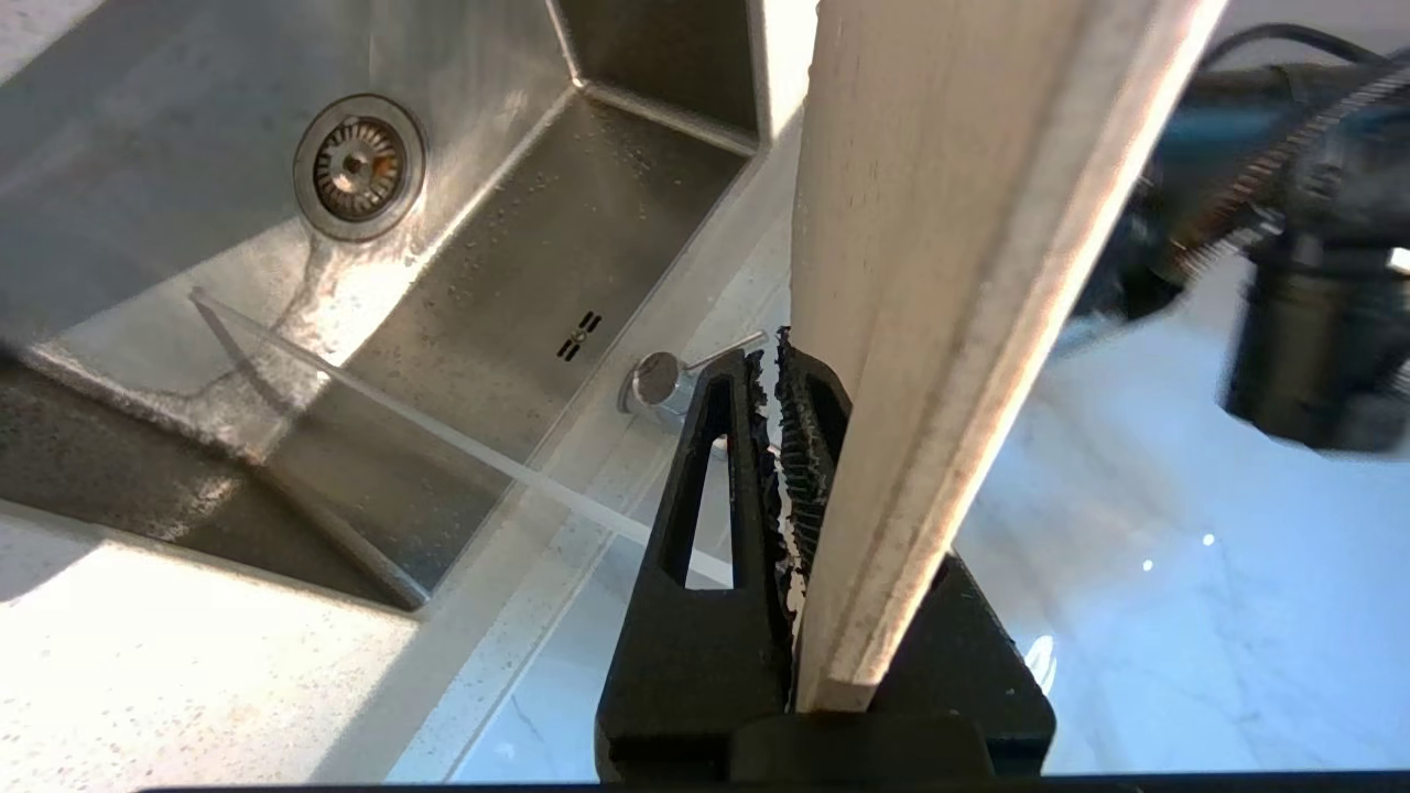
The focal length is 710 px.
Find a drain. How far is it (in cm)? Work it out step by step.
Pixel: (359, 158)
Edge pixels: (359, 95), (359, 239)
Apparent size = 239 - 95 = 144 px
Actual size ≈ 11.3 cm
Depth = focal length × actual size / apparent size = 710 × 11.3 / 144 = 55.7 cm
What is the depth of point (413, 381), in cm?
60.4
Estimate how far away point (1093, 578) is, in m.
0.57
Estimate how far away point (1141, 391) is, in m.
0.64
